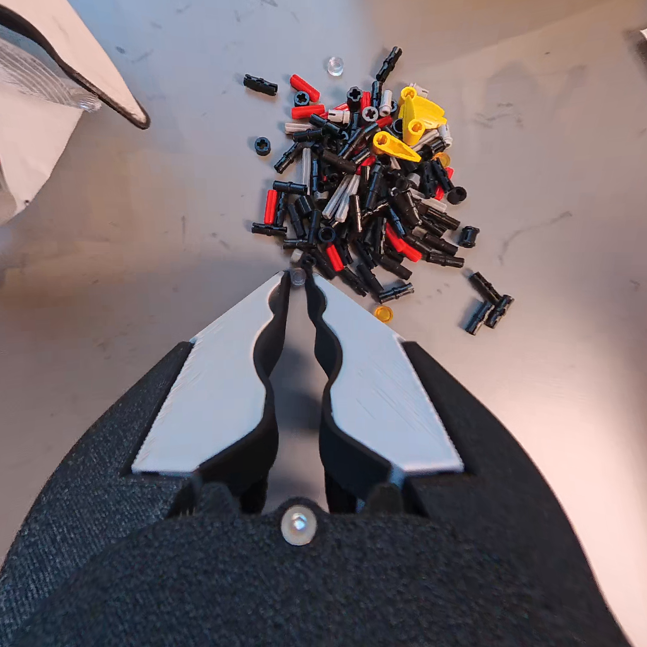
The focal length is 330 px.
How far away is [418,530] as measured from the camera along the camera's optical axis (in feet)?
0.176

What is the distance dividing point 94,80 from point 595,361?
0.233 m

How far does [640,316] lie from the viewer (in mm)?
163

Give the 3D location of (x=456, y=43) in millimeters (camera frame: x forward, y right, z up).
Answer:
(163, 64, 139)

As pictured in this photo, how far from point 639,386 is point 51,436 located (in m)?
0.266

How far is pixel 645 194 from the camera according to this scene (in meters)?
0.166

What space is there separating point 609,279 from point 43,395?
0.870ft

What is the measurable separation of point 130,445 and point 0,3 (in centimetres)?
13.2

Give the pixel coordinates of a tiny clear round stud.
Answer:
(298,277)

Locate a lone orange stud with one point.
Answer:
(383,313)

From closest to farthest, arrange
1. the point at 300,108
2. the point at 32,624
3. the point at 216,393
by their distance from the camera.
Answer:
1. the point at 32,624
2. the point at 216,393
3. the point at 300,108

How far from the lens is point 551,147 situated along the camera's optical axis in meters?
0.164

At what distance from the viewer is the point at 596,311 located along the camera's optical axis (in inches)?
6.39

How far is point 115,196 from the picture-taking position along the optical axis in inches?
5.91

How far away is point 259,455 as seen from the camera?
71 mm

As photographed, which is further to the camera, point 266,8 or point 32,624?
point 266,8

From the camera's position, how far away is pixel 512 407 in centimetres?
15.8

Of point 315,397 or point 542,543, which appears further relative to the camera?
point 315,397

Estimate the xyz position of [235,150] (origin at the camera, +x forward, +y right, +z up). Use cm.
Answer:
(15.5, -4.4, 8.4)
